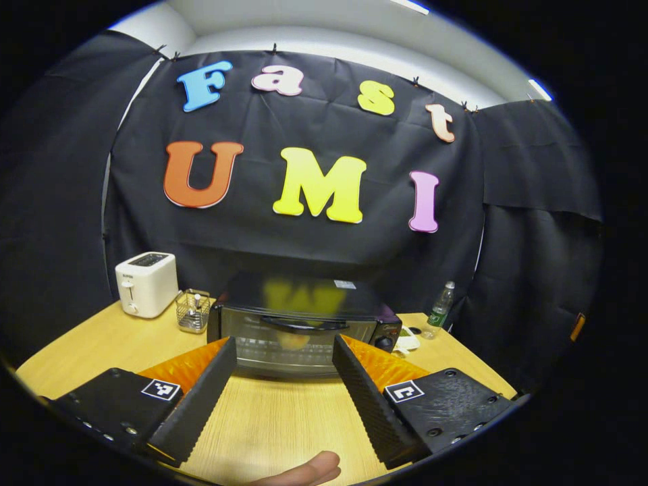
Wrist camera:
Compute the depth of the food at pixel <293, 339> in camera coordinates.
309 millimetres.
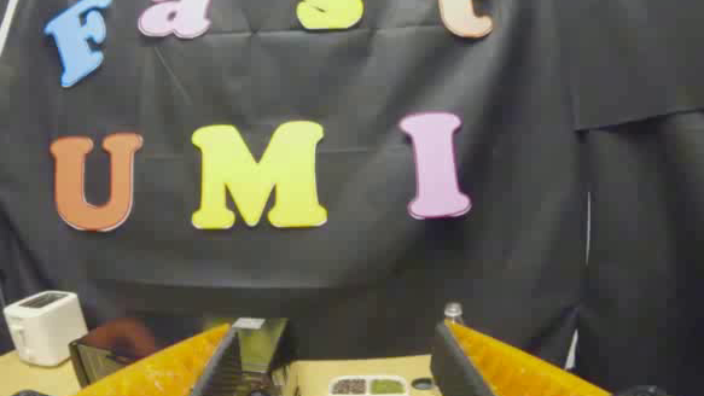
Compute the depth of the small divided dish at pixel <367, 394> in camera coordinates.
672 millimetres.
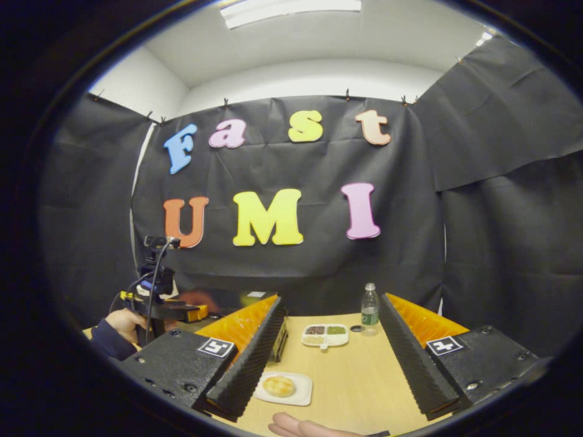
Compute the depth of the surface at <332, 343> in camera coordinates.
497 millimetres.
